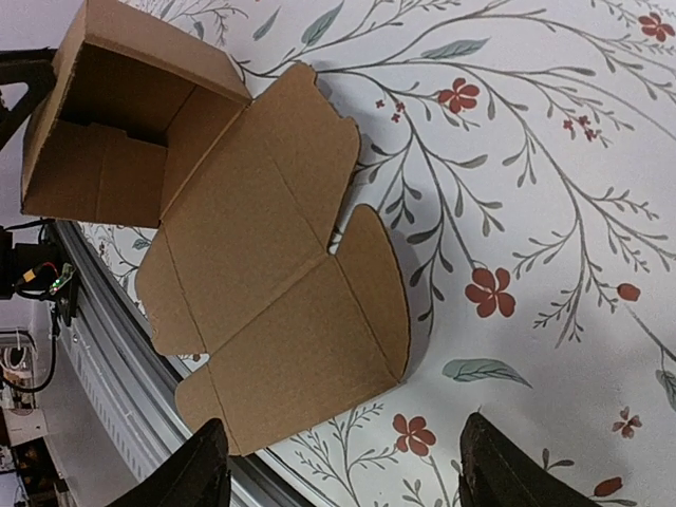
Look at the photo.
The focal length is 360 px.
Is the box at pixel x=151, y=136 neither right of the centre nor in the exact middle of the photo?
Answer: yes
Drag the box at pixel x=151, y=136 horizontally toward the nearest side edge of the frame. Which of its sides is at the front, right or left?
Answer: left
